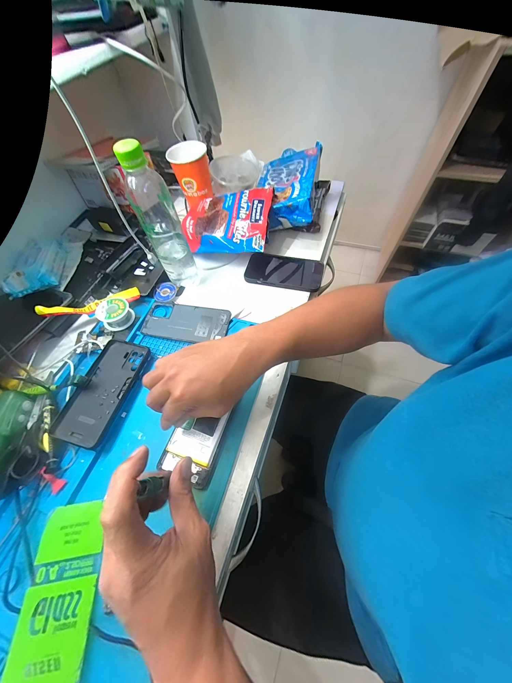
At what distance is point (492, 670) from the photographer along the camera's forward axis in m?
0.146

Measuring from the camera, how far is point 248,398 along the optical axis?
34.9 cm

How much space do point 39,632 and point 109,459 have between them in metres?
0.159

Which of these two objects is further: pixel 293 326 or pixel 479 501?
pixel 293 326

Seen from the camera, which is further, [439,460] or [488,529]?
[439,460]

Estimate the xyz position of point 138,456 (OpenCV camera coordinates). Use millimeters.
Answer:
(-96, 93, 192)

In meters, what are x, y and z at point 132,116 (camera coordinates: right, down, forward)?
(-0.350, -0.638, 0.672)

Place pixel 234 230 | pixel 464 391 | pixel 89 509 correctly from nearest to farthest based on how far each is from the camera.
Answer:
pixel 464 391, pixel 89 509, pixel 234 230

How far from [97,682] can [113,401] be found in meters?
0.280

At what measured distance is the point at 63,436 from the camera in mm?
328

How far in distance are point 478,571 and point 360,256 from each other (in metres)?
1.577

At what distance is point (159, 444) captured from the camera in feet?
1.084

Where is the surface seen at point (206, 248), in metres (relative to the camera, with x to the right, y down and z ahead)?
(-0.105, -0.196, 0.500)

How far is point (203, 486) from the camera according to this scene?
30.0 cm

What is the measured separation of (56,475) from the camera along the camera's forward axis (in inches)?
12.41

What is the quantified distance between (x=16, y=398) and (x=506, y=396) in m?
0.579

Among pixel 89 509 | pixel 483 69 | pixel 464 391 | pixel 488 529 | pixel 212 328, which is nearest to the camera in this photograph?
pixel 488 529

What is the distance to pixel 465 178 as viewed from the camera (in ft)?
2.412

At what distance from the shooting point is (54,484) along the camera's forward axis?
12.25 inches

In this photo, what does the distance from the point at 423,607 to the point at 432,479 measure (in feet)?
0.322

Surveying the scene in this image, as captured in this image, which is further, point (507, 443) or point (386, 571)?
point (386, 571)

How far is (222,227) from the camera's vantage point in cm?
47.6

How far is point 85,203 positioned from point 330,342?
2.269 ft
